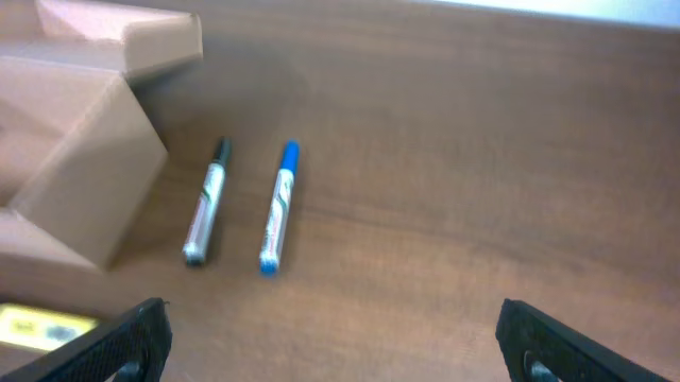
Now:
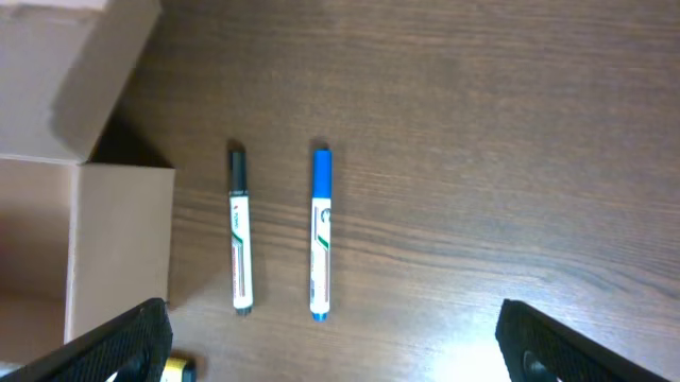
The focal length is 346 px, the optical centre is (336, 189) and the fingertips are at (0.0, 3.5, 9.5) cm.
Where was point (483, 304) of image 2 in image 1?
[422, 269]
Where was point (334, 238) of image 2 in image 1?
[292, 208]
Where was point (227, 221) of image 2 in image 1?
[201, 182]
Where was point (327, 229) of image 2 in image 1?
[288, 195]
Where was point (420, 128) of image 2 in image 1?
[365, 144]
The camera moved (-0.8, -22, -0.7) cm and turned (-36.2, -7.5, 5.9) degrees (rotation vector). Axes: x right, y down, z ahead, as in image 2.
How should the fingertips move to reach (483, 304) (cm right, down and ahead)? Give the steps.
In image 1: (422, 269)
Lens distortion: small
Without the rotation = (422, 269) rotated by (36.2, 7.5, -5.9) degrees = (478, 26)
Disparity in y = 26 − 304 = -278 px
Pixels from centre = 26 − 189 = -163 px
Depth = (focal length × move down − pixels from centre × move ahead) ÷ disparity = (346 × (-22) − (-163) × (-0.7)) ÷ (-278) = (-7612 − 114.1) ÷ (-278) = -7726.1 ÷ (-278) = 27.8 cm
Right of the camera = (x − centre x) × depth ÷ focal length = (483 − 336) × 27.8 ÷ 346 = 11.8 cm
Down from the camera = (y − centre y) × depth ÷ focal length = (304 − 189) × 27.8 ÷ 346 = 9.2 cm
Offset = (right, down, depth) − fingertips = (11.8, 9.2, 27.8) − (0.0, 3.5, 9.5) = (11.8, 5.7, 18.3) cm
Would the fingertips close on that exact spot? no
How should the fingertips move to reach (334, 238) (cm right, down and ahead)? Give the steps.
In image 1: (292, 208)
Lens distortion: small
Without the rotation = (292, 208) rotated by (36.2, 7.5, -5.9) degrees = (325, -32)
Disparity in y = -32 − 238 = -270 px
Pixels from centre = -32 − 189 = -221 px
Depth = (focal length × move down − pixels from centre × move ahead) ÷ disparity = (346 × (-22) − (-221) × (-0.7)) ÷ (-270) = (-7612 − 154.7) ÷ (-270) = -7766.7 ÷ (-270) = 28.8 cm
Right of the camera = (x − centre x) × depth ÷ focal length = (334 − 336) × 28.8 ÷ 346 = -0.2 cm
Down from the camera = (y − centre y) × depth ÷ focal length = (238 − 189) × 28.8 ÷ 346 = 4.1 cm
Offset = (right, down, depth) − fingertips = (-0.2, 4.1, 28.8) − (0.0, 3.5, 9.5) = (-0.2, 0.6, 19.3) cm
Would the fingertips close on that exact spot? no
